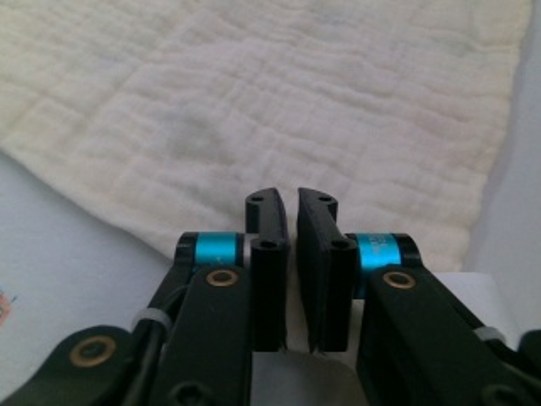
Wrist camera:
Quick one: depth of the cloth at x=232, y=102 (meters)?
0.142 m
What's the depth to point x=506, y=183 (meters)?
0.132 m
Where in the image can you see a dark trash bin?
not found
